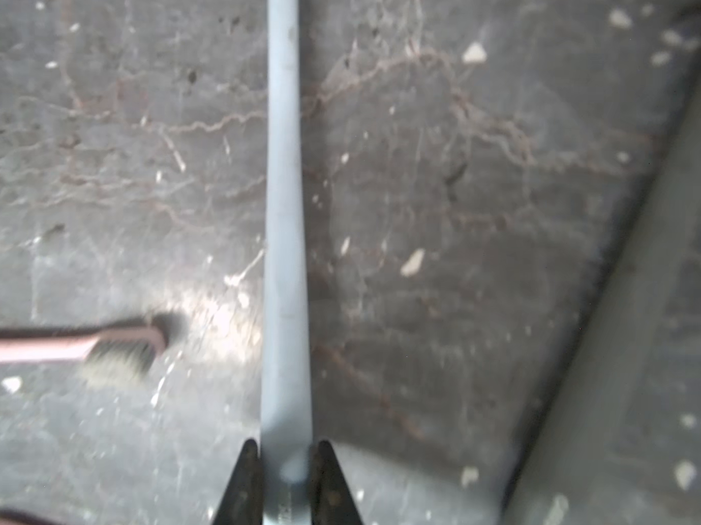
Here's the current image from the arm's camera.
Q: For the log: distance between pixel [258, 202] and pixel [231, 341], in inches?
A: Just about 1.6 inches.
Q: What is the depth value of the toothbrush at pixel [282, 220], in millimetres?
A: Its depth is about 83 millimetres.
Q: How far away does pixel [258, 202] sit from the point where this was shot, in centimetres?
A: Approximately 8.8 centimetres.
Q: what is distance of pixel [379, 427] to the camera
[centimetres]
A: I'd say 10.3 centimetres.
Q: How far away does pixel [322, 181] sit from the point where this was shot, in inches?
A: It's 3.4 inches away.
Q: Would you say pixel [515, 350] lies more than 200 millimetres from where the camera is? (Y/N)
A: N
